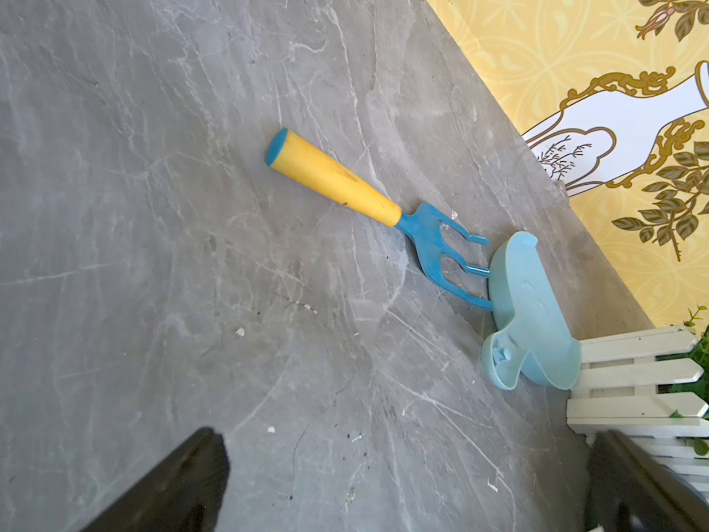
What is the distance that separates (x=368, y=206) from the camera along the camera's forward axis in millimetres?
273

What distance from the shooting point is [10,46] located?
0.192m

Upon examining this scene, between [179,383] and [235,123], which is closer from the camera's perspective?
[179,383]

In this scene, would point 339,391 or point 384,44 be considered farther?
point 384,44

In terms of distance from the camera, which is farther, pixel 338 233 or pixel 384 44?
pixel 384 44

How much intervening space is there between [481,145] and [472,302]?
0.635ft

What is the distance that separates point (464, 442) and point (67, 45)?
33.1cm

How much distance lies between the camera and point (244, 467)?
0.204 meters

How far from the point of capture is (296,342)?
0.770ft

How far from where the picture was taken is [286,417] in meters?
0.221

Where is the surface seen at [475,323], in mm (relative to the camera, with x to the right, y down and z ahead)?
(107, 46, 332)

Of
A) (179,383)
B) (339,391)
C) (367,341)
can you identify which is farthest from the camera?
(367,341)

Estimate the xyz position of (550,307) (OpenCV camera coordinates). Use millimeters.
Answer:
(219, 42, 409)

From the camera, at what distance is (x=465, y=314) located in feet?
1.077

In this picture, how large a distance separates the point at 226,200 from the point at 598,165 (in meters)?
0.513

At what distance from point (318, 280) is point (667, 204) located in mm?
536

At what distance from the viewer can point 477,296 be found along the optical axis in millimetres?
342

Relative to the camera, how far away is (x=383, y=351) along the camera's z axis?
26.8 cm

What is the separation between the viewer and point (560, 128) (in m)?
0.496

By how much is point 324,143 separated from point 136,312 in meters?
0.160

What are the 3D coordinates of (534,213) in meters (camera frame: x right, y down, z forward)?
(0.227, -0.062, 0.456)

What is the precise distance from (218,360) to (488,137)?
0.376 meters

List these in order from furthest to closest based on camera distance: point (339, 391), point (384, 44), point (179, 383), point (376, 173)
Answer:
1. point (384, 44)
2. point (376, 173)
3. point (339, 391)
4. point (179, 383)
